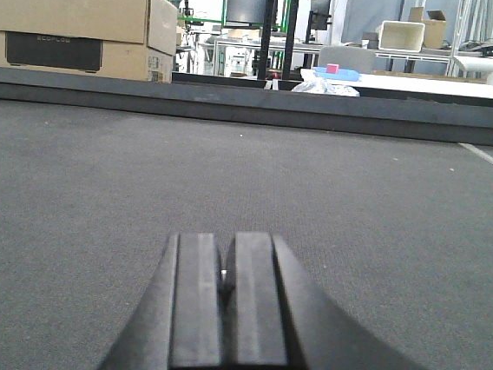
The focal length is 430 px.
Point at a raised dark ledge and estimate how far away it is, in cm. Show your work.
Position in the image: (294, 113)
Edges: (222, 121), (225, 87)
Apparent span = √((225 - 222)² + (121 - 87)²) = 34 px
Actual span ≈ 7.8 cm
Distance = focal length × actual span / apparent span = 430 × 7.8 / 34 = 98.6 cm
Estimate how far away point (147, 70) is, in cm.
103.5
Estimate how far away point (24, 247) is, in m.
0.441
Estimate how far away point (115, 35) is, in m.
1.004
